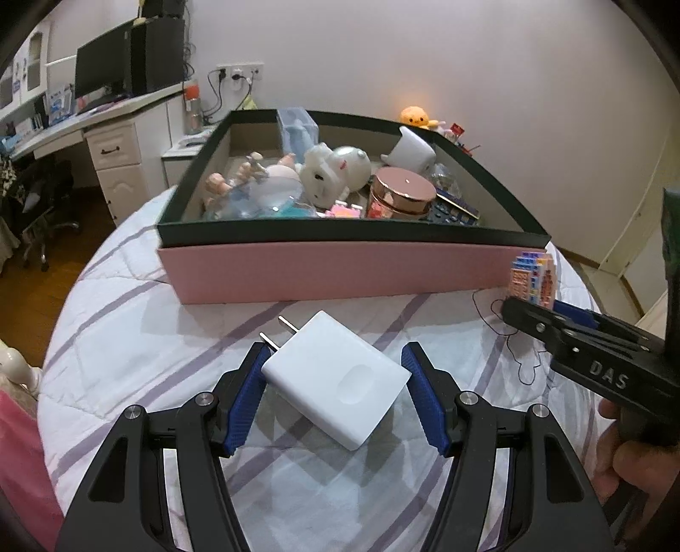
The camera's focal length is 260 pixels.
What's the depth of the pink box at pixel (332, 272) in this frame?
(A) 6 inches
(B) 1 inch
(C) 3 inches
(A)
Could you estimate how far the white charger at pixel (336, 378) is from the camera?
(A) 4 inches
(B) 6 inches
(A)
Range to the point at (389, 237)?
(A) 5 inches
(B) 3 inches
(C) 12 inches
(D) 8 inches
(A)
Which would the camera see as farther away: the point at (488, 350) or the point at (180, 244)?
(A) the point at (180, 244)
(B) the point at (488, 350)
(B)
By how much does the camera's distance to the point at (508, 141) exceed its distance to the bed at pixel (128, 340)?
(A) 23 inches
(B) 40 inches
(B)
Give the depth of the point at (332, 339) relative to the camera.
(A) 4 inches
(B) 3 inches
(A)
